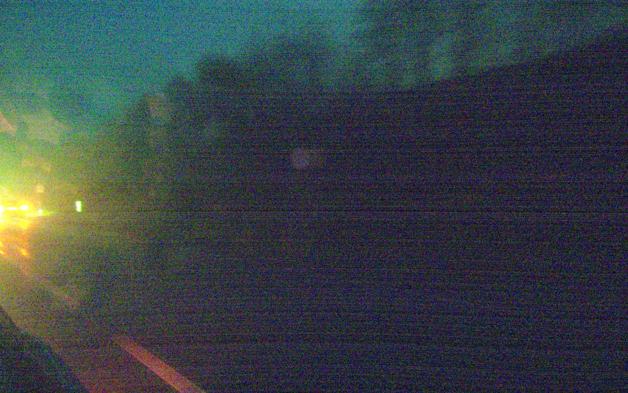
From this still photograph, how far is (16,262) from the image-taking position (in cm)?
839

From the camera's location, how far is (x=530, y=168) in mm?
9213

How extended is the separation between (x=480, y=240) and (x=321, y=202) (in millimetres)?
6306

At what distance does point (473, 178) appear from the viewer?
9.86 metres

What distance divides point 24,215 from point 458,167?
1189 inches

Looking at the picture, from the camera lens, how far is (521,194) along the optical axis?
848 centimetres

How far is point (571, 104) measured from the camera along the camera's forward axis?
1050 centimetres

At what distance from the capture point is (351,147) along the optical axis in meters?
14.3

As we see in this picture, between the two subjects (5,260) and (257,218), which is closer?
(5,260)

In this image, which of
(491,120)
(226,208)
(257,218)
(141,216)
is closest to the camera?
(491,120)

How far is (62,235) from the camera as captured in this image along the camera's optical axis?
15384 millimetres

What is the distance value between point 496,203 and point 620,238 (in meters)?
2.62

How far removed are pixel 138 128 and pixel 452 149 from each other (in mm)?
30597

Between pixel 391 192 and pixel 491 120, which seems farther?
pixel 491 120

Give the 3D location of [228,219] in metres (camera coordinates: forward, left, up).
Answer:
(15.59, 3.84, -1.10)

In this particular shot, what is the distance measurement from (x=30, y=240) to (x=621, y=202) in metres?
19.3

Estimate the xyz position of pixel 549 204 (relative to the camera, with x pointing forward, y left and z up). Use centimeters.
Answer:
(786, -579, -21)

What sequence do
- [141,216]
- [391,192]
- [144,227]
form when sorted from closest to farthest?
1. [391,192]
2. [144,227]
3. [141,216]

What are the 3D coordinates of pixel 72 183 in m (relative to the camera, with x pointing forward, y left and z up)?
(47.72, 34.56, 1.61)

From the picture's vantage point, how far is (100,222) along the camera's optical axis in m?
24.0

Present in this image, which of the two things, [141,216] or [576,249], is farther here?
[141,216]

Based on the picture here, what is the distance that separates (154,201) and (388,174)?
19.0 m

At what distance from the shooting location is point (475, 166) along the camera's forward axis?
981 centimetres
